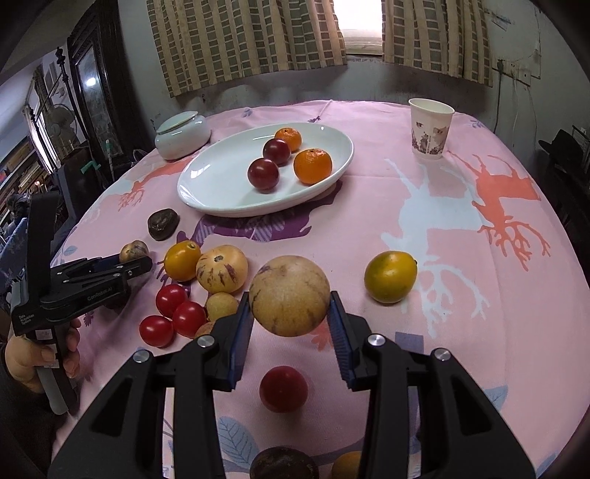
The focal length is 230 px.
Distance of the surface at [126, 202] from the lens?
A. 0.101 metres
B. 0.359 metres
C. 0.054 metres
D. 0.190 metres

B

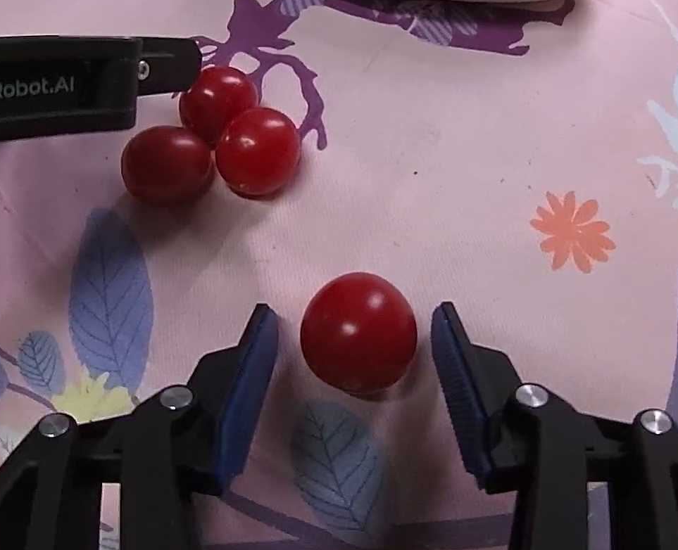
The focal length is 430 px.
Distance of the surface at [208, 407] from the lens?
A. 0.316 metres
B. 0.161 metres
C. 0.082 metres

C

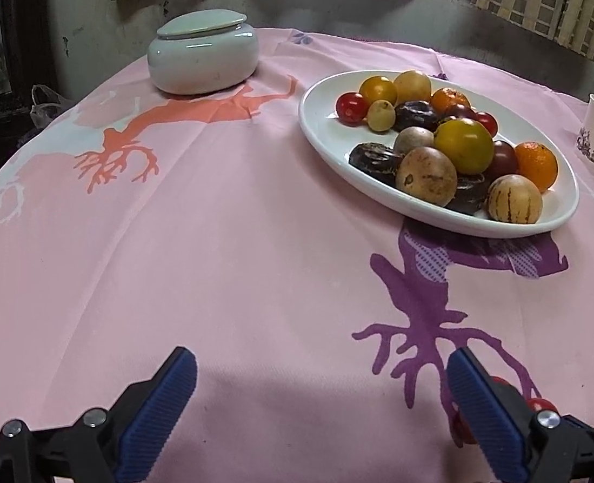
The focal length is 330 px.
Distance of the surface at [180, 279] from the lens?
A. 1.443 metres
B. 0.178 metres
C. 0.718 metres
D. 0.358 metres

B

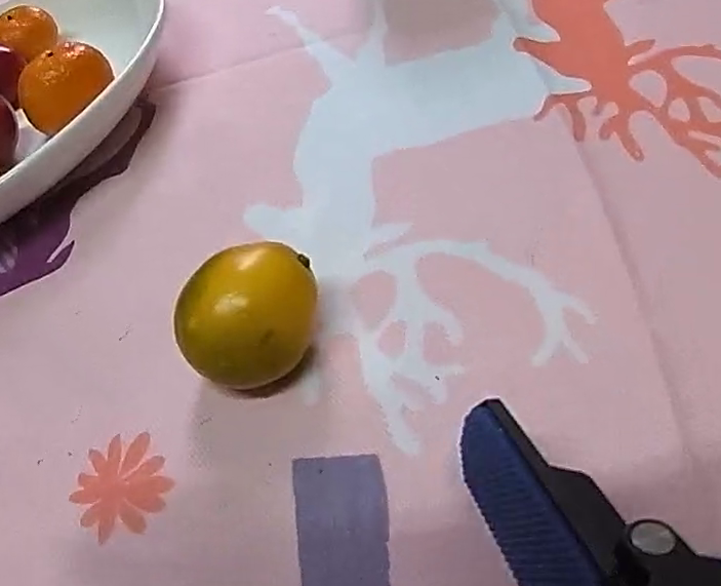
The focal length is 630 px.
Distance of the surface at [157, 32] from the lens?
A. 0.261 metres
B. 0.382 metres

A

